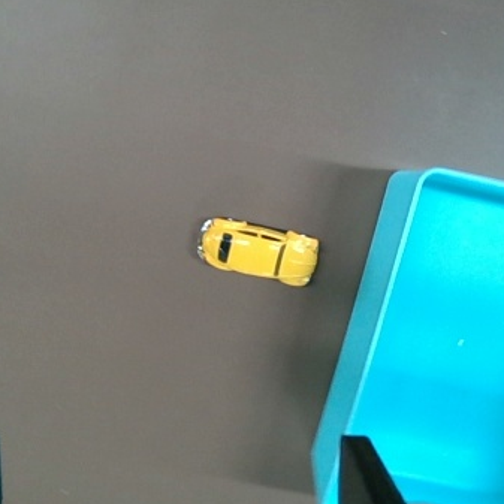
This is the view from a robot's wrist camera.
Query: Estimate how far from the lens the yellow beetle car is. Use cm.
Result: The yellow beetle car sits about 51.2 cm away.
Query: How far do the fingertips need to slide left or right to match up with the yellow beetle car (cm)?
Result: 3.5 cm to the right to line up with the yellow beetle car.
Query: From the hand camera, give the yellow beetle car's vertical offset from the gripper centerline. Use cm.
Result: Shift 1.1 cm up to line up.
